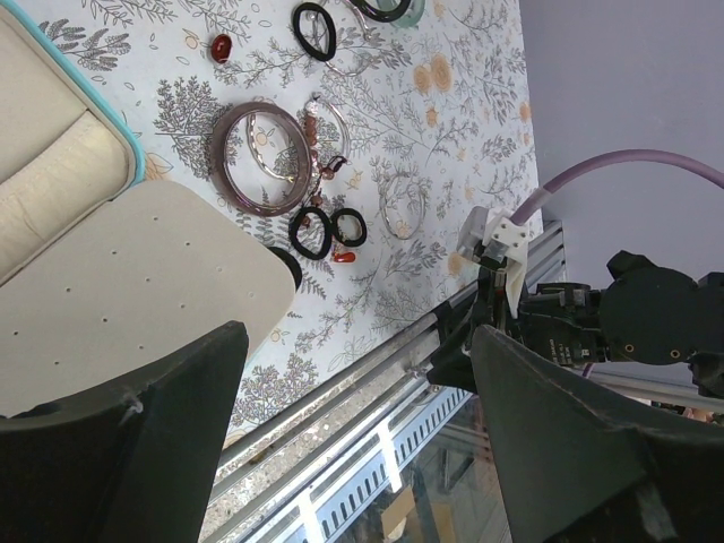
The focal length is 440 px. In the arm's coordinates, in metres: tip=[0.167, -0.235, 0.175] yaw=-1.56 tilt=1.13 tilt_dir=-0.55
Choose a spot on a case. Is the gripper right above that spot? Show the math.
Case: at (117, 276)
Going straight down, the gripper lands at: (209, 315)
Offset right in the picture: about -0.034 m
Offset up in the picture: about 0.019 m
Picture right, in the arm's axes = (cos(yaw), sin(yaw)) = (cos(-1.56), sin(-1.56)) = (0.011, -1.000)
Picture up, in the arm's axes = (-sin(yaw), cos(yaw)) = (1.000, 0.011)
Move = offset right * picture right + offset up * picture up = -0.034 * (0.011, -1.000) + 0.019 * (1.000, 0.011) = (0.019, 0.034) m
Goal = tip + move = (0.167, -0.235) + (0.019, 0.034) = (0.186, -0.201) m
Length of the move = sqrt(0.019^2 + 0.034^2) = 0.039 m
Lined up (within 0.02 m)? 0.039 >= 0.02, so no
